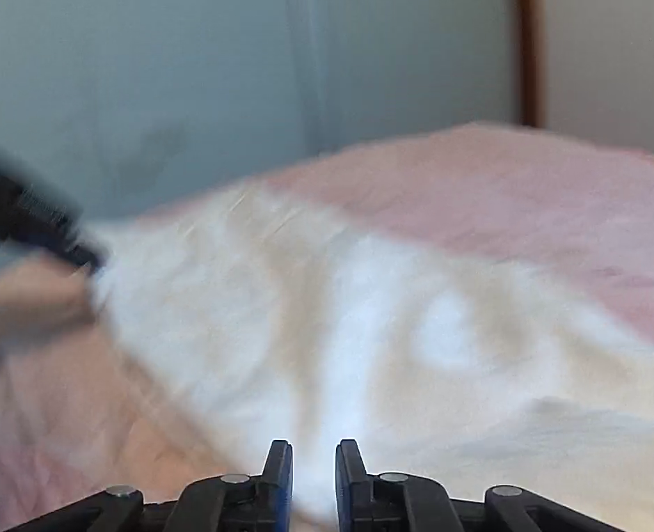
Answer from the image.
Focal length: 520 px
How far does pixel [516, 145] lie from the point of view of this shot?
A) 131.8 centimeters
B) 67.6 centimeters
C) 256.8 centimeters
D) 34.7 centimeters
B) 67.6 centimeters
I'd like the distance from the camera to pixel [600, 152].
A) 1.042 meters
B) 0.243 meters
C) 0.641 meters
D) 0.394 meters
C) 0.641 meters
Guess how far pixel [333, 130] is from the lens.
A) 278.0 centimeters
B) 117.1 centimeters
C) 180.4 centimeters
B) 117.1 centimeters
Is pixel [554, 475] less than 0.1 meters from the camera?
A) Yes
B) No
B) No
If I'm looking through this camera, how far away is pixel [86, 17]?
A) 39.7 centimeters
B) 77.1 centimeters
B) 77.1 centimeters
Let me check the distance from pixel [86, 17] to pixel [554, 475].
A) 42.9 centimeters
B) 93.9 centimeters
B) 93.9 centimeters
